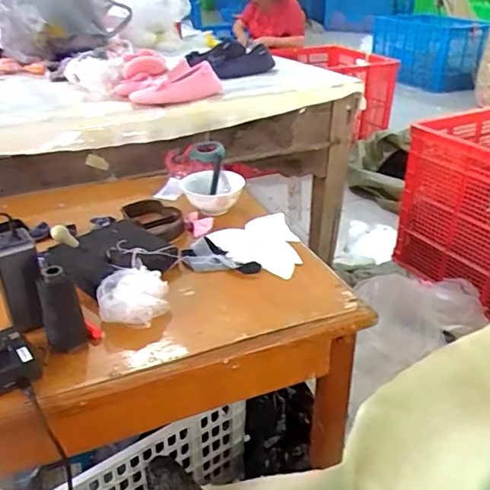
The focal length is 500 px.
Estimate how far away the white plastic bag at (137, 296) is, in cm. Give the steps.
Endpoints: (96, 293), (168, 293)
Physical span ~ 10.0 cm
Span in the image = 168 - 96 = 72 px
Depth = focal length * physical span / span in the image = 500 * 10.0 / 72 = 69.4 cm
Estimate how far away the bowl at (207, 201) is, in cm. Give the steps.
Endpoints: (179, 186), (244, 186)
Physical span ~ 12.7 cm
Span in the image = 244 - 179 = 65 px
Depth = focal length * physical span / span in the image = 500 * 12.7 / 65 = 97.7 cm
